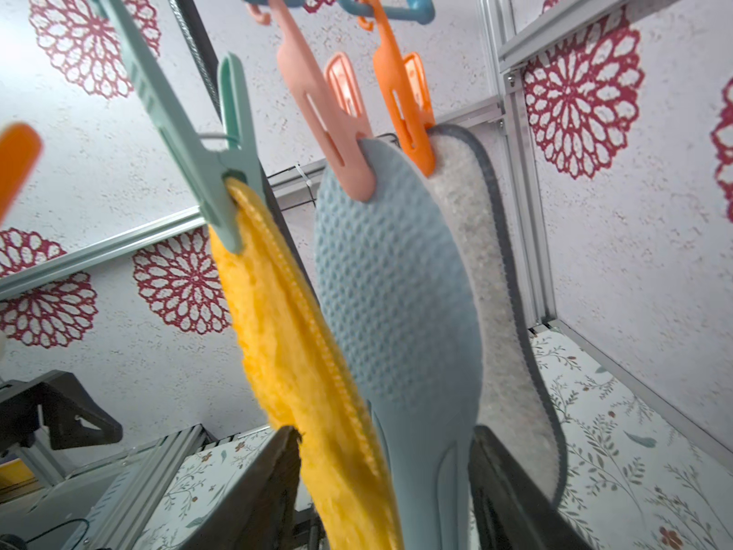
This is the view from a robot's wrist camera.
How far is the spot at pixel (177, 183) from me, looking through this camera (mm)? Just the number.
521
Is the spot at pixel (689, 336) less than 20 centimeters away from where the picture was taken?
no
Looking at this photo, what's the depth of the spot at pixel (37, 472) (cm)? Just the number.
66.4
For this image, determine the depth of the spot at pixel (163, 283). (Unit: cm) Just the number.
57.5
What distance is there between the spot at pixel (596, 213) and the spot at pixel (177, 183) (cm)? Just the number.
63.7
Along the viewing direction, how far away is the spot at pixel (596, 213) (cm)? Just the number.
39.7
